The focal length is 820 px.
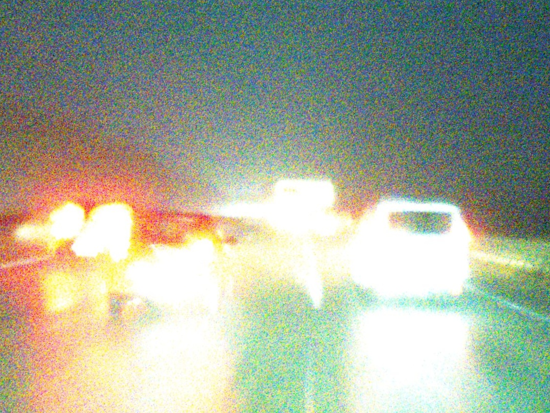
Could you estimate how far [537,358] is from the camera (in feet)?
30.7

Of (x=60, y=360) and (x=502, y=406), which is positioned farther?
(x=60, y=360)

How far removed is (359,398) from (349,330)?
4.27m

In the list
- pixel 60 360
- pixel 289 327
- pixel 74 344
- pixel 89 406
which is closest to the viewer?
pixel 89 406

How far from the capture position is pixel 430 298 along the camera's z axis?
13164 millimetres

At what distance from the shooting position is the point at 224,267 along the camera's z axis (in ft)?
35.3

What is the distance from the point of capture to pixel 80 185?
10.6 metres

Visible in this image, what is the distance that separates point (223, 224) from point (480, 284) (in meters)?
4.76

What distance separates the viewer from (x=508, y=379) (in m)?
7.97

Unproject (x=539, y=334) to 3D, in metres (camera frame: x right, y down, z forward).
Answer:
(3.65, 1.68, 11.24)

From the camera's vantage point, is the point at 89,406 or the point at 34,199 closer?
the point at 89,406

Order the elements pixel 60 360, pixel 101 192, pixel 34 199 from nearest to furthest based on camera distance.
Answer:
pixel 60 360
pixel 101 192
pixel 34 199

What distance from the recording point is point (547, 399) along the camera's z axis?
717 centimetres

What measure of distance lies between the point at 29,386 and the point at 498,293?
26.8 ft

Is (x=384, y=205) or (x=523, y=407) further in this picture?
(x=384, y=205)

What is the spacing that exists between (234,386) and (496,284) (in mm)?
6853

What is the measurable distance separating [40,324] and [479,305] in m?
6.77

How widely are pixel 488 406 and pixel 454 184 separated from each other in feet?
22.6

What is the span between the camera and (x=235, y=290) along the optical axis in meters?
10.7

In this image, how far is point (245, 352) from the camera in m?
9.33

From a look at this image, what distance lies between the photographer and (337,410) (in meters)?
6.60

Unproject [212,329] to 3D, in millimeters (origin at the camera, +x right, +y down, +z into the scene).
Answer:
(-820, 1529, 10833)

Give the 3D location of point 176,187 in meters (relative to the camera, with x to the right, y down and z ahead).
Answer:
(-1.29, -0.24, 10.89)
